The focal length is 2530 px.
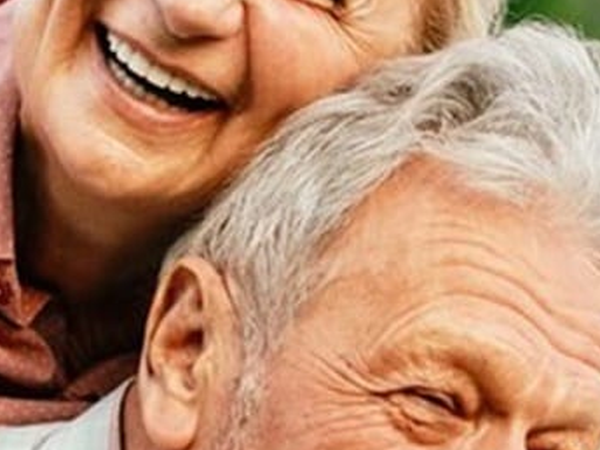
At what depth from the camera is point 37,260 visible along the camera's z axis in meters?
2.49

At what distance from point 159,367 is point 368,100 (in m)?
0.32

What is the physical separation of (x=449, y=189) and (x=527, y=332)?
0.50 ft

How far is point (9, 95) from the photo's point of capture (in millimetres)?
2451

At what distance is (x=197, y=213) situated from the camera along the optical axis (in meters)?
2.43

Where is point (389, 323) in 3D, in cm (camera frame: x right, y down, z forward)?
(8, 9, 229)

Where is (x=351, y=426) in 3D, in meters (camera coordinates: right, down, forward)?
(0.05, 0.18, 2.26)

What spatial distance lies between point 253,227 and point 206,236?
63 millimetres

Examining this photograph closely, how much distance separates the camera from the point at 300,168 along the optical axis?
2.33 metres

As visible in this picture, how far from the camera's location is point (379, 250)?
91.1 inches

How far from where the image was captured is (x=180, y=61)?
2.26 metres

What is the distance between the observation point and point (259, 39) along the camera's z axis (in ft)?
7.44

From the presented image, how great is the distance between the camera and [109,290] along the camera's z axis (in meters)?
2.54

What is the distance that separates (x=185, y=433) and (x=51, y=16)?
406 millimetres

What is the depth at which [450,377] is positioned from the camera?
227 centimetres

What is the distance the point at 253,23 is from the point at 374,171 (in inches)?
7.1

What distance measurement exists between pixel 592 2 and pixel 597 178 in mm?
10730

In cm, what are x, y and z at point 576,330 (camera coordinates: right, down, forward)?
(25, 10, 233)
